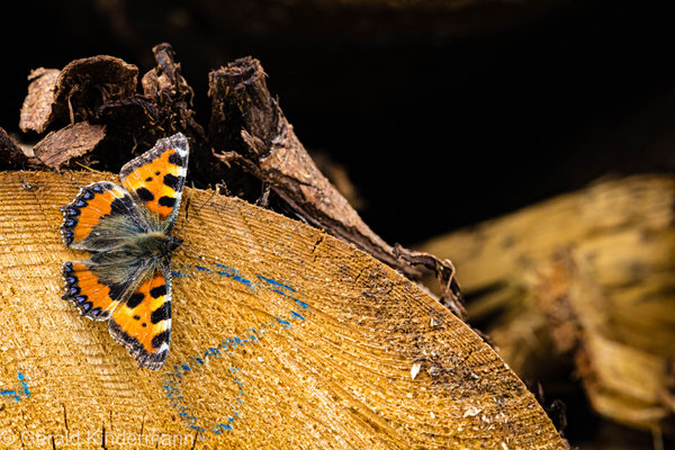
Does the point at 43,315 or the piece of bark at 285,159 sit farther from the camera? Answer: It's the piece of bark at 285,159.
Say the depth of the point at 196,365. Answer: Looks like 14.7 cm.
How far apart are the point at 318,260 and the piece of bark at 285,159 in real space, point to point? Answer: ~2.9 cm
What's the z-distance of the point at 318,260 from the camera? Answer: The point at 318,260 sits about 15.0 cm away.
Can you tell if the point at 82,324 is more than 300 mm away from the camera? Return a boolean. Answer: False
